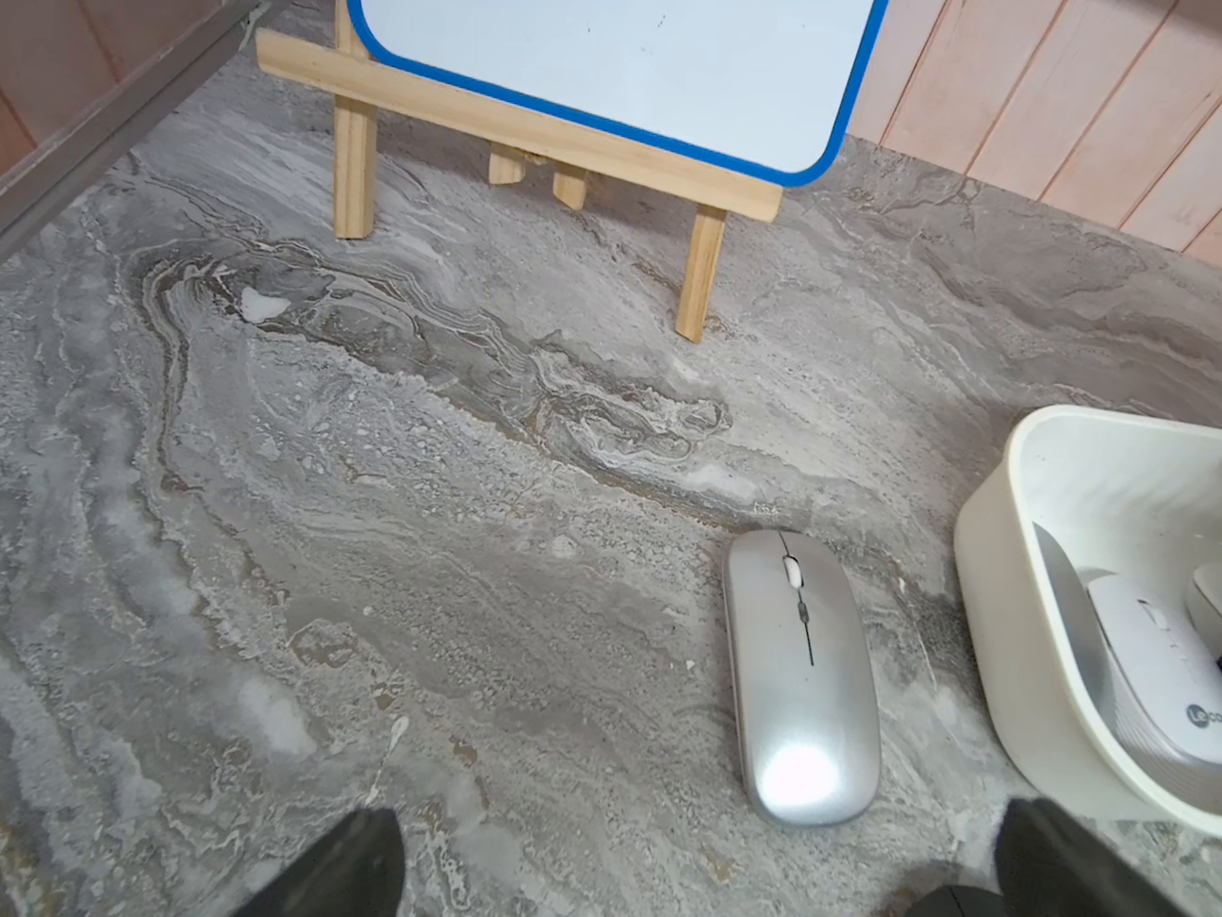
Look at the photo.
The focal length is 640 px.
- Would the outer silver mouse @ (807, 709) go between two walls 0.023 metres apart? True or false?
- false
